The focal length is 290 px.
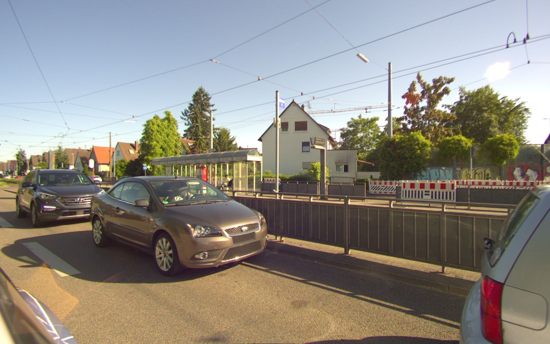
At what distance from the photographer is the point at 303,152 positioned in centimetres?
3933

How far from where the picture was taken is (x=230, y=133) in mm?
69102

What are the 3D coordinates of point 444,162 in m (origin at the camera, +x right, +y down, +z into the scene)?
(12.78, -0.61, 21.03)

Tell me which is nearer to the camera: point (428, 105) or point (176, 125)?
point (428, 105)

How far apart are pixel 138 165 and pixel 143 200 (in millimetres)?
54948

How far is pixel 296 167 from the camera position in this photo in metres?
39.4

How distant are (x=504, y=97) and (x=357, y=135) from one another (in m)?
22.8

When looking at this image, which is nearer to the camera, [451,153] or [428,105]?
[451,153]

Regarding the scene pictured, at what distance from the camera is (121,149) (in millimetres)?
74185

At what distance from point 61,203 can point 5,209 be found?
7573 millimetres

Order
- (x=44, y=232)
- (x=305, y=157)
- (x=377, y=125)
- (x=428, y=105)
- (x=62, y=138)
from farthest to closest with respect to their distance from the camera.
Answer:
(x=377, y=125) → (x=305, y=157) → (x=62, y=138) → (x=428, y=105) → (x=44, y=232)

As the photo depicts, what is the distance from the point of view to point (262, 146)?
40848 mm

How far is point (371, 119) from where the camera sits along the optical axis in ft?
190

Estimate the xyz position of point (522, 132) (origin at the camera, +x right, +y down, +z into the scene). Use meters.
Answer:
(36.10, -5.40, 40.89)

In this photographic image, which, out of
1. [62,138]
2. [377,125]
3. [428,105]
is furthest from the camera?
[377,125]

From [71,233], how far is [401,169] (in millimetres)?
21355

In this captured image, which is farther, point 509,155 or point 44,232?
point 509,155

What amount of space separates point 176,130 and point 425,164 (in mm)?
43996

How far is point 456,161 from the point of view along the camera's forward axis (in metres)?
20.7

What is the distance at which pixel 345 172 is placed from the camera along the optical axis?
39.5 meters

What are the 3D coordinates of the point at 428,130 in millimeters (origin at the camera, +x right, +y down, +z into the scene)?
(14070, -3519, 25557)

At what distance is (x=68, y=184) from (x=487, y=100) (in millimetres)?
49419

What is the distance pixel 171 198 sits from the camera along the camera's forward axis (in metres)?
5.95
